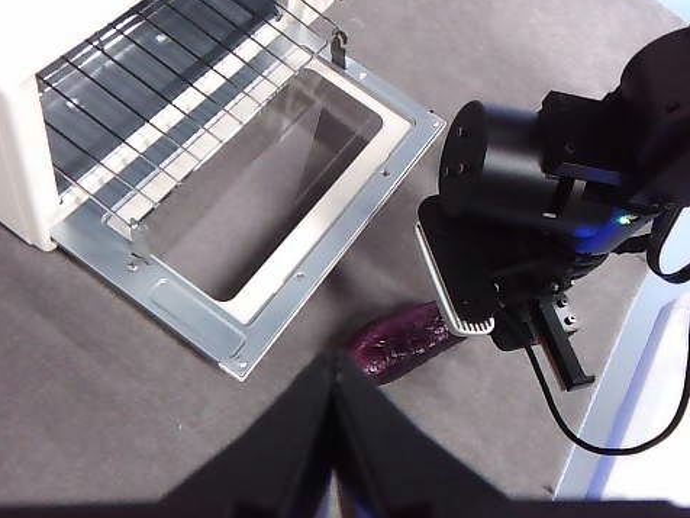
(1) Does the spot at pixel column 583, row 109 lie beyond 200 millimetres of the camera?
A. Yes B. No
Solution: A.
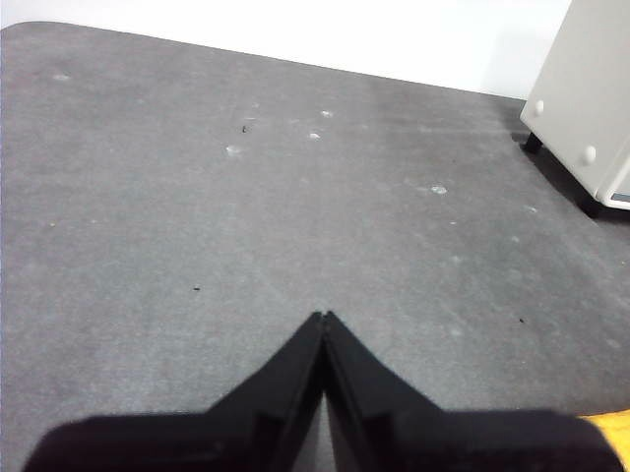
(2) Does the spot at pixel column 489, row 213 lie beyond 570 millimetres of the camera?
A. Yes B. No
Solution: B.
